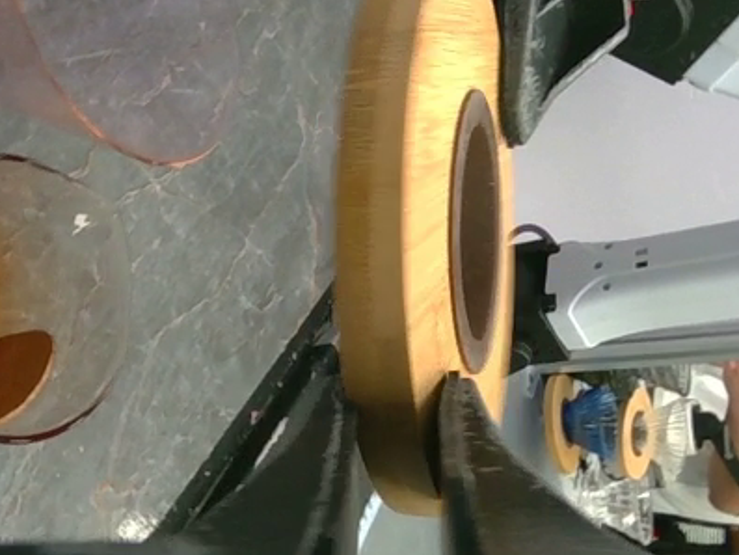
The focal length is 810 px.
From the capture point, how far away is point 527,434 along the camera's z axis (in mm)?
913

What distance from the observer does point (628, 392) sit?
102.2cm

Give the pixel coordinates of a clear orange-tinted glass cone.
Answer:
[101,4]

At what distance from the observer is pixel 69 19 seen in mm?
393

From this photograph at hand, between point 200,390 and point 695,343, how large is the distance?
1.834ft

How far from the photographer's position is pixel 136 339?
0.410 m

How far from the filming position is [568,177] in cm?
85.7

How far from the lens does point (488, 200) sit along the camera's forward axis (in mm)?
188

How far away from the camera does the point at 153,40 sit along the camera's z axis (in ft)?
1.470

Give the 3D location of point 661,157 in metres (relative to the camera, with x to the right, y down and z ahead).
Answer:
(0.297, -0.122, 0.803)

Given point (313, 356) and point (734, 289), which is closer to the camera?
point (734, 289)

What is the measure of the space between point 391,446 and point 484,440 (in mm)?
28

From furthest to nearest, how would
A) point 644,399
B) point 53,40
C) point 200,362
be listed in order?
point 644,399 > point 200,362 > point 53,40

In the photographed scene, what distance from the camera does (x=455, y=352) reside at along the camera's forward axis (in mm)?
148

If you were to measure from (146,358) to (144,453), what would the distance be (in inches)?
1.87

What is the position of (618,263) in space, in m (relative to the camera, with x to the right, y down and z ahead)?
(0.167, -0.009, 0.532)

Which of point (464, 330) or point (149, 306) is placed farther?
point (149, 306)

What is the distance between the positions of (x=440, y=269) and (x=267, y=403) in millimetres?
379
